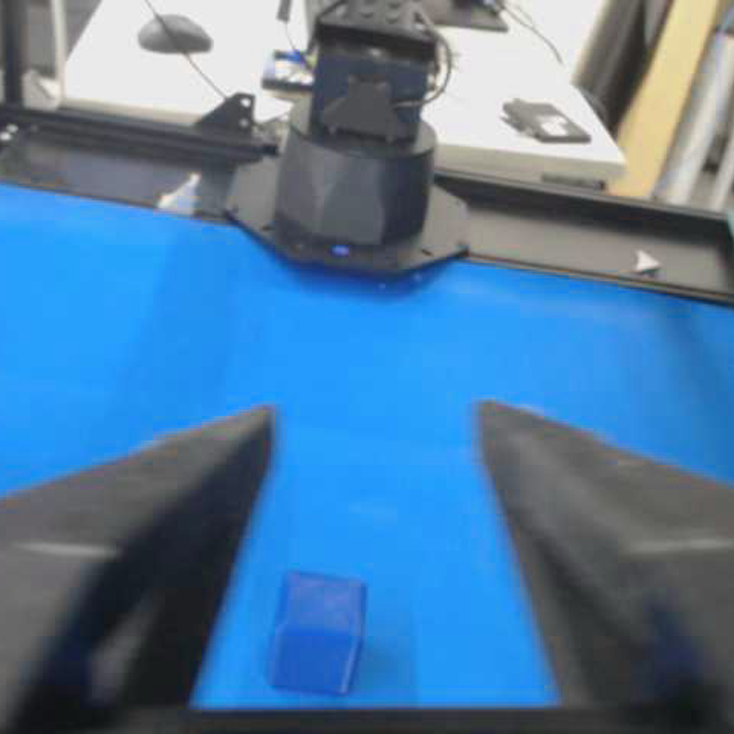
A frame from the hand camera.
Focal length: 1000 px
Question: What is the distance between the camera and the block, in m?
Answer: 0.425 m

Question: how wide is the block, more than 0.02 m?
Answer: Yes

